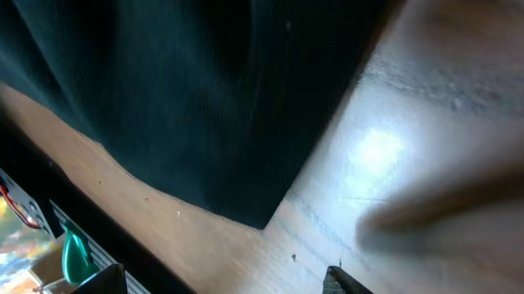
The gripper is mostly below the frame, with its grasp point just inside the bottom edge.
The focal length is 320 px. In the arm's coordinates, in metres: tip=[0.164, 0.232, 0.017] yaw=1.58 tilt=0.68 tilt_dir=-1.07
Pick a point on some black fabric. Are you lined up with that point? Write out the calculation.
Black fabric: pixel (271, 60)
Where the gripper would land, going straight down: (280, 219)
Error right in the picture ~ -0.003 m
Error up in the picture ~ 0.062 m
Picture right, in the arm's axes = (cos(yaw), sin(yaw)) = (cos(1.58), sin(1.58)) = (-0.009, 1.000)
Picture up, in the arm's axes = (-sin(yaw), cos(yaw)) = (-1.000, -0.009)
Move = error right * picture right + error up * picture up = -0.003 * (-0.009, 1.000) + 0.062 * (-1.000, -0.009) = (-0.062, -0.004) m
Target = tip + move = (0.164, 0.232) + (-0.062, -0.004) = (0.102, 0.228) m
Length of the move = sqrt((-0.062)**2 + (-0.004)**2) = 0.062 m
Lined up (within 0.02 m)? 0.062 >= 0.02, so no
